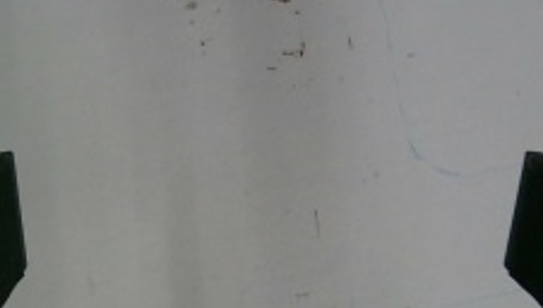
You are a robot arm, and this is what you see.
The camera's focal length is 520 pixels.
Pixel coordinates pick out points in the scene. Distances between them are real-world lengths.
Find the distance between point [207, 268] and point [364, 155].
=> The distance separating point [207, 268] and point [364, 155] is roughly 11.0cm.
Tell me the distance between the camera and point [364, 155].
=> The estimated depth of point [364, 155] from the camera is 30.8cm.
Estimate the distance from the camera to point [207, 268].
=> The z-distance from the camera to point [207, 268] is 27.7cm.
